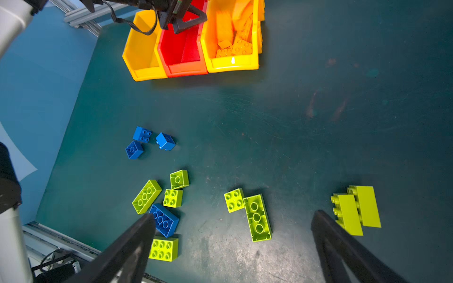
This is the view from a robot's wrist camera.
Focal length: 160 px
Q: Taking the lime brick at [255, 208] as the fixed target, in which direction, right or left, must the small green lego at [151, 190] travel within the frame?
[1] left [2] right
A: 2
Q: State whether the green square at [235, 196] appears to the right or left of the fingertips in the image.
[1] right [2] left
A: 1
